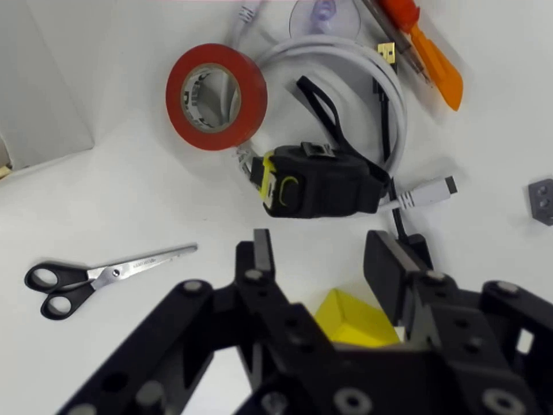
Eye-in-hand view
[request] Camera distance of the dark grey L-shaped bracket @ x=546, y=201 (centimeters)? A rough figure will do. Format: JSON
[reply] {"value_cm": 30}
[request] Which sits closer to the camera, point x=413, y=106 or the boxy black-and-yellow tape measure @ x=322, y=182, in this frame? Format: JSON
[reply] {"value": "boxy black-and-yellow tape measure @ x=322, y=182"}
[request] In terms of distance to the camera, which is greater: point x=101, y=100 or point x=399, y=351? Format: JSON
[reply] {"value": "point x=101, y=100"}
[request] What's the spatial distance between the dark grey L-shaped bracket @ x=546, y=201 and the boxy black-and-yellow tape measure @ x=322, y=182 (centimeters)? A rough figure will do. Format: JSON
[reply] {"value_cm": 18}
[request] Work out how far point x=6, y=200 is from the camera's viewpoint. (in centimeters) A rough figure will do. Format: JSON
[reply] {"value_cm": 30}
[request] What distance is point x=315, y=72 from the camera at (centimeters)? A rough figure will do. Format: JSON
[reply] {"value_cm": 27}
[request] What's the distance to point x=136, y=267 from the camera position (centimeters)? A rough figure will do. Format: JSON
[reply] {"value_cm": 31}
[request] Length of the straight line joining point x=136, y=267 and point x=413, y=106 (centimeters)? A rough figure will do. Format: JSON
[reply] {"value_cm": 24}
